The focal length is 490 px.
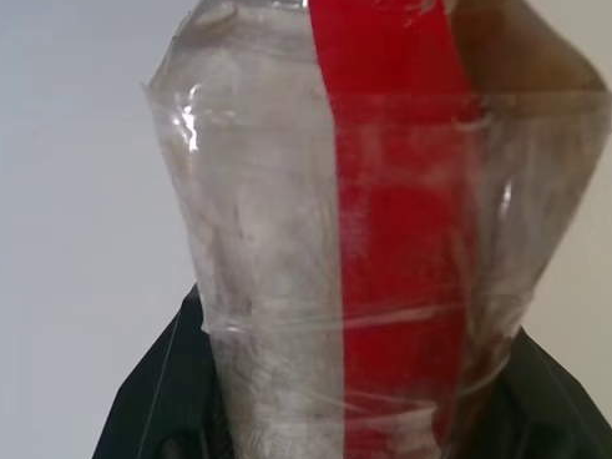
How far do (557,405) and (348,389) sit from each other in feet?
0.092

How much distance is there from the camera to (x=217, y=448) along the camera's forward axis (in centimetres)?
6.5

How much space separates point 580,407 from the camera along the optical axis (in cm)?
6.7

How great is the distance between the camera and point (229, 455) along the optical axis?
7.0 centimetres

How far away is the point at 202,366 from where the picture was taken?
66 millimetres

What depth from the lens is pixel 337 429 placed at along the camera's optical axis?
0.065 m

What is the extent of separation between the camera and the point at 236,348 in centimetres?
6.5

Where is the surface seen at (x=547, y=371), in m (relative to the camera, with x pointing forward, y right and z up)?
(0.070, 0.034, -0.020)

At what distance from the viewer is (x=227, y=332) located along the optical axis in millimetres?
65

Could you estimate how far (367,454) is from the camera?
6.5cm

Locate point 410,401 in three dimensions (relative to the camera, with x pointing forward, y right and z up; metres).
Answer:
(0.063, 0.013, -0.022)

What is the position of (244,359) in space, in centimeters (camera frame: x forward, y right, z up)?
(6.5, -0.8, -1.7)

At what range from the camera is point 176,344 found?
0.229ft
